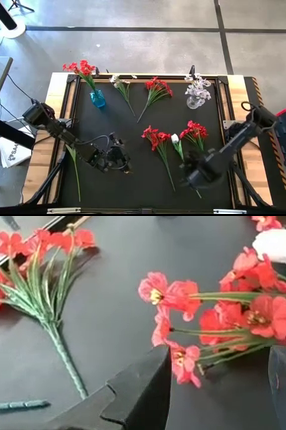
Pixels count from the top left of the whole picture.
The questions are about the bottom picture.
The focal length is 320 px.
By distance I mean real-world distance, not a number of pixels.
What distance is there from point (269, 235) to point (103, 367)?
0.644 feet

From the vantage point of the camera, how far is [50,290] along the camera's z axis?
42.1 cm

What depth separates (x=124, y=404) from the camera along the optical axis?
0.067 meters

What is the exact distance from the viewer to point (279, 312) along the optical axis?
211mm

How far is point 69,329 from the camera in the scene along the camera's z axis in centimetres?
35.5

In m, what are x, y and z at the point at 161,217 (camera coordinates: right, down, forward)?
(0.028, -0.158, 0.475)

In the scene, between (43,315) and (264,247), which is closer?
(264,247)

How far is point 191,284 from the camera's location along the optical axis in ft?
0.729

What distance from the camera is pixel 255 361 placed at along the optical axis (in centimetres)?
23.6

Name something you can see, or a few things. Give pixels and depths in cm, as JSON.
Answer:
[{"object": "red sprig", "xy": [233, 313], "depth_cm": 23.4}]

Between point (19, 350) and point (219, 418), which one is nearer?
point (219, 418)

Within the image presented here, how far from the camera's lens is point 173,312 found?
30.8cm

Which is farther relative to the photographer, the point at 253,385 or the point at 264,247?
the point at 264,247

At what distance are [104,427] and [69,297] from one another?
356 mm

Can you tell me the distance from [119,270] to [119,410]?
354 millimetres

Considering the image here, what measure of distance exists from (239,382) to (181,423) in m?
0.051

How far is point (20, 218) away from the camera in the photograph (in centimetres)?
375.2

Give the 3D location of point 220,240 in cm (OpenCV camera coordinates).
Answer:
(9.5, -10.0, 37.6)
